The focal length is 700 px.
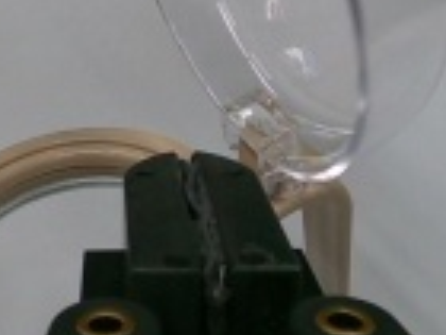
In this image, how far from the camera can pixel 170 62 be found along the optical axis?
1.101 feet

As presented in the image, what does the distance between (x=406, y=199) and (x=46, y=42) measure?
7.59 inches

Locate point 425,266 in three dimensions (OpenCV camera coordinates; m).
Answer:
(0.068, 0.034, 0.250)

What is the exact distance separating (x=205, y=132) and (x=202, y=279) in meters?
0.22

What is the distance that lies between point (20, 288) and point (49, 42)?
149 millimetres

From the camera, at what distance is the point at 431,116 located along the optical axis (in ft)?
0.98

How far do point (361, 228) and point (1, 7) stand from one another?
234mm

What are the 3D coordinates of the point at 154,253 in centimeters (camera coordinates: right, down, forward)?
(-0.8, 1.0, 8.2)

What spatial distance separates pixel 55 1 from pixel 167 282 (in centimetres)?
32.8

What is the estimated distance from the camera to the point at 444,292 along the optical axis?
243mm

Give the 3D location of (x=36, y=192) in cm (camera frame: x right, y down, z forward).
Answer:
(-4.6, 0.6, 16.6)

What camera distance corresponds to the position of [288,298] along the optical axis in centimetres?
7.8

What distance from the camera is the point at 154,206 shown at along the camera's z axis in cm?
9.3

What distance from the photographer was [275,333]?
7.8cm

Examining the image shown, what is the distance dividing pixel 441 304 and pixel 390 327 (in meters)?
0.18

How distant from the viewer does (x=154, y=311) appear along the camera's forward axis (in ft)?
0.26

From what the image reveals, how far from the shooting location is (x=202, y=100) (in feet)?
1.04

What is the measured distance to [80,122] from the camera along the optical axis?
1.015ft
